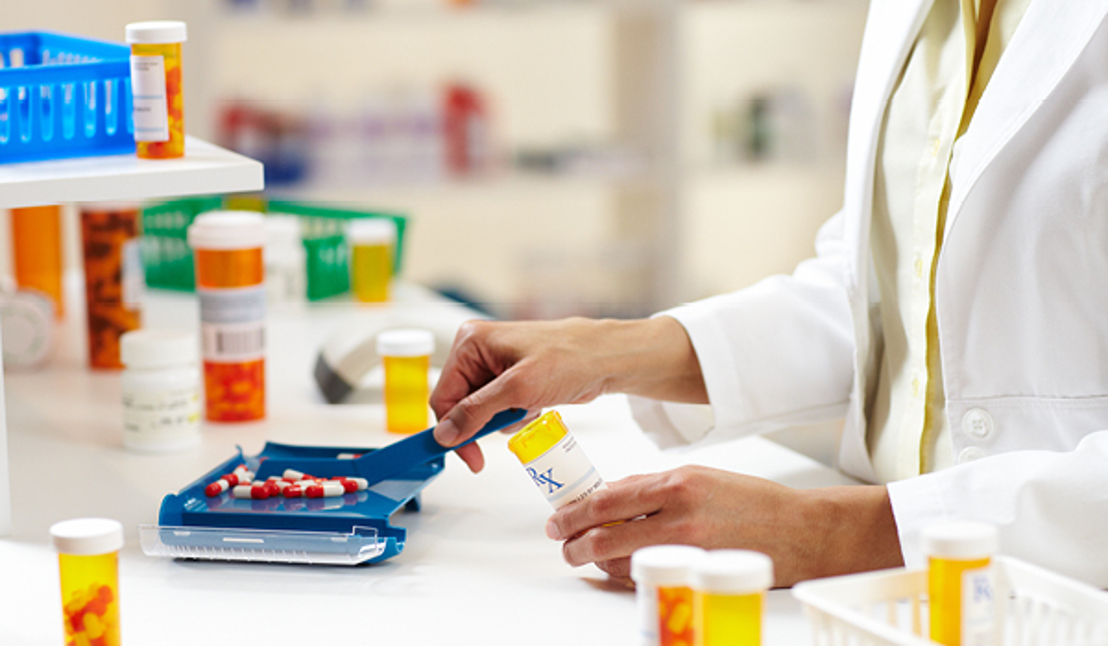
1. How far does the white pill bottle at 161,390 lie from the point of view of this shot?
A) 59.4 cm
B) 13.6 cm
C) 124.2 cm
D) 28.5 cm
C
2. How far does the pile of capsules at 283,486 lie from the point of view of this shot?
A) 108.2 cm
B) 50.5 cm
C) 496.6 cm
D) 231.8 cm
A
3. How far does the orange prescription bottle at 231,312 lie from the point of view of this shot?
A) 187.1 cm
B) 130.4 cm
B
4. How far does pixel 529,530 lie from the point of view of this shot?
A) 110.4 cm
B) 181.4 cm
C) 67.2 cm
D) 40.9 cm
A
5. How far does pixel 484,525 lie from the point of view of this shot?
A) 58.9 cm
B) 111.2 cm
B
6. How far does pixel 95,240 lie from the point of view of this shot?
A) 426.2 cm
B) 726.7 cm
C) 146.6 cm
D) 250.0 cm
C
